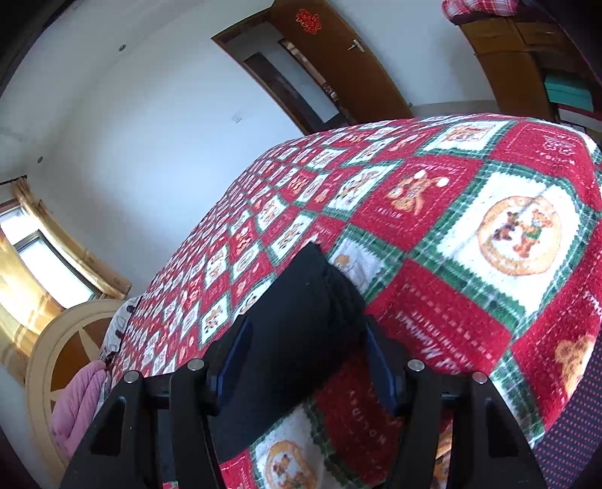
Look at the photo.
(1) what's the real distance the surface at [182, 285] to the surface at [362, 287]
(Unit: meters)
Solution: 0.756
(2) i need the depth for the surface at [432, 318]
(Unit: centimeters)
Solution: 9.2
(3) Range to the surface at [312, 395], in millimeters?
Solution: 121
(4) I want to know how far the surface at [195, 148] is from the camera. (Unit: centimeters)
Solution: 201.3
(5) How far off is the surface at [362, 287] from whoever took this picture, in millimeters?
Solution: 142
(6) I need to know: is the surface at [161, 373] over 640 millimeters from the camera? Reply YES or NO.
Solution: NO
